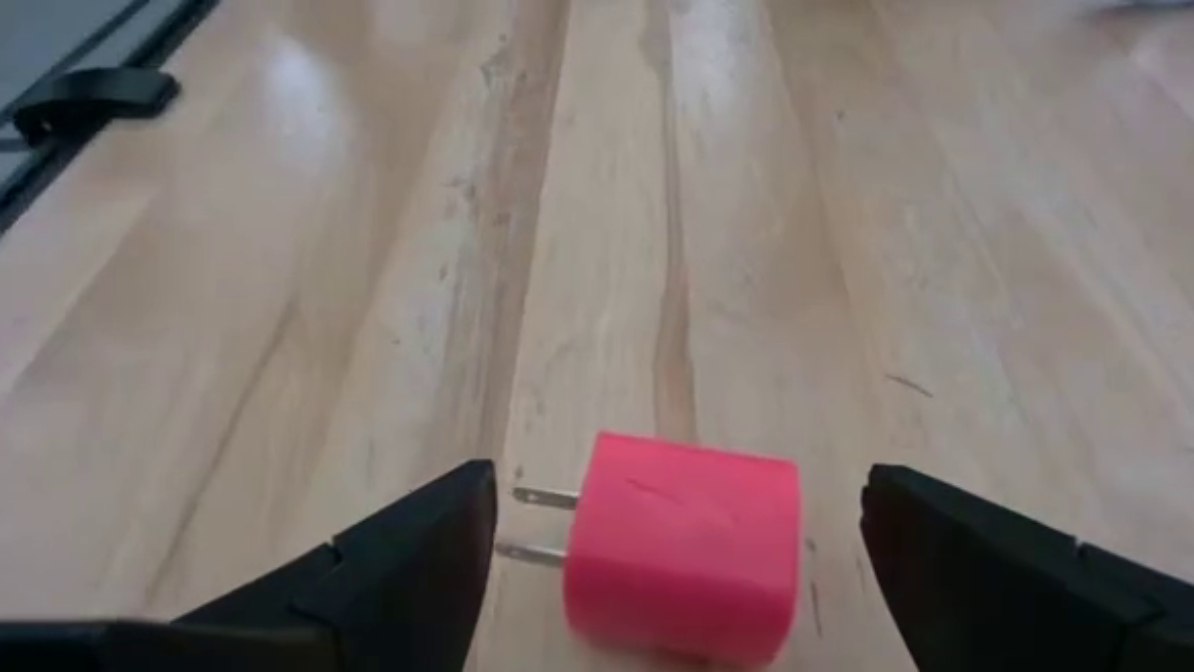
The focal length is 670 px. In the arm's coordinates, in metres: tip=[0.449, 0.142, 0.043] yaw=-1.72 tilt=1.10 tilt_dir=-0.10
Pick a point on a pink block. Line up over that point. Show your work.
Pink block: at (683, 546)
Spot straight below the gripper: (674, 486)
Gap right in the image ≈ 0.000 m
Gap up in the image ≈ -0.010 m
Image right, in the arm's axes = (cos(yaw), sin(yaw)) = (cos(-1.72), sin(-1.72)) = (-0.149, -0.989)
Image up, in the arm's axes = (-sin(yaw), cos(yaw)) = (0.989, -0.149)
Move = gap right × image right + gap up × image up = 0.000 × (-0.149, -0.989) + (-0.010) × (0.989, -0.149) = (-0.010, 0.001) m
New position = tip + move = (0.449, 0.142) + (-0.010, 0.001) = (0.439, 0.143) m
Distance to move = √((-0.010)² + 0.001²) = 0.010 m
Lined up before moving (within 0.02 m)? 0.010 < 0.02, so yes
